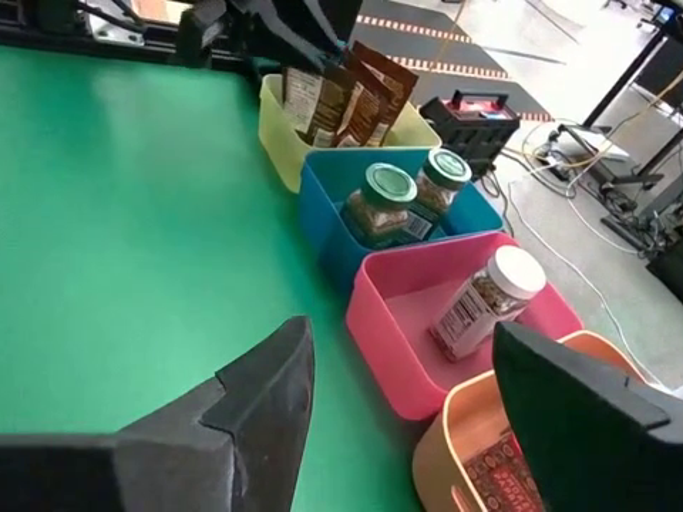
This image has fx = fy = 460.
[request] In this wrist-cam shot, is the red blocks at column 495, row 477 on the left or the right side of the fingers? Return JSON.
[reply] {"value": "right"}
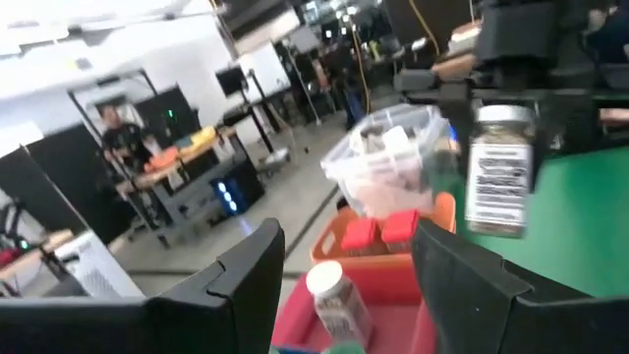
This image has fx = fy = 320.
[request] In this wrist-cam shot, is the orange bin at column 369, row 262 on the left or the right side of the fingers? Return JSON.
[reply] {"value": "right"}
